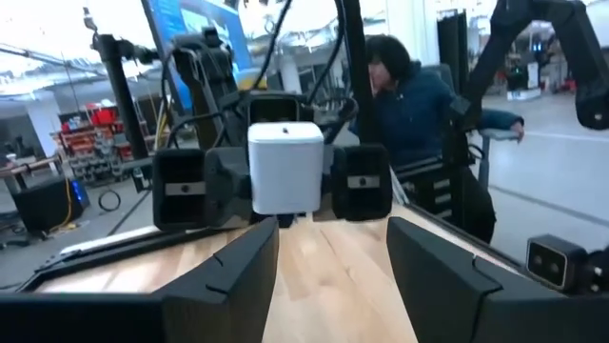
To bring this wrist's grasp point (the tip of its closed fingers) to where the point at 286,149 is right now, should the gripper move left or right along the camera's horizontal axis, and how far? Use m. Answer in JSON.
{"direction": "left", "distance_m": 0.020}

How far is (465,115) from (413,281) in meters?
0.728

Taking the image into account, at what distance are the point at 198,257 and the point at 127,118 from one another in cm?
64.2

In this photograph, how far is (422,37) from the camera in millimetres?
3762

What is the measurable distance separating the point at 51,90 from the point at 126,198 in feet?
5.942

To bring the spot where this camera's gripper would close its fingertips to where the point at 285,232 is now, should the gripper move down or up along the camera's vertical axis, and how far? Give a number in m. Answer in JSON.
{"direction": "down", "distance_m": 0.094}

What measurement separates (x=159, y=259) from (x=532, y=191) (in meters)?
2.696

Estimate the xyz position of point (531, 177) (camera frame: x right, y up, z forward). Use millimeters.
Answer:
(1923, -30, 2618)

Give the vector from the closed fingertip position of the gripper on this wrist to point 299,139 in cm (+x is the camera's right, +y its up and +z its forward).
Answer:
(-1.4, 3.6, 3.9)

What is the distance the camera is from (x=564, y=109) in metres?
4.293

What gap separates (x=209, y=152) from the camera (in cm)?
21.8

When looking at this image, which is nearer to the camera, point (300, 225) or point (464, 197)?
point (300, 225)

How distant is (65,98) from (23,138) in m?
0.749

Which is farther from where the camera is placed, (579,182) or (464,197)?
(579,182)

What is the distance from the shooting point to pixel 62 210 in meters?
3.726

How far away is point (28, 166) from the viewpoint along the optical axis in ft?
12.996

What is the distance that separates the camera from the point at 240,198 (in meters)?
0.168

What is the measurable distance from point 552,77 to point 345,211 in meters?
6.017

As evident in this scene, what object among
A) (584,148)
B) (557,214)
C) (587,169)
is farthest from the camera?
(584,148)

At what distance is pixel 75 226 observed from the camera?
3767 mm

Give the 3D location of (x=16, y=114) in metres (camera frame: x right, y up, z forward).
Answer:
(-3.900, 0.796, 4.095)

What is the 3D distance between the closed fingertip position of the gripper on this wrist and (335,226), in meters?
0.491

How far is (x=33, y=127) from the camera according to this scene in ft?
13.926

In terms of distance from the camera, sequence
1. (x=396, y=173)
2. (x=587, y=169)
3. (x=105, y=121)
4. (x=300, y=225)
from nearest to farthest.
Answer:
(x=300, y=225), (x=396, y=173), (x=587, y=169), (x=105, y=121)

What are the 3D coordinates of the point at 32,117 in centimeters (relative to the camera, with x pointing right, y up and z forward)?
(-380.6, 78.3, 422.7)

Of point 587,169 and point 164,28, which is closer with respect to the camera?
point 164,28

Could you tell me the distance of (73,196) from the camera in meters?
3.934
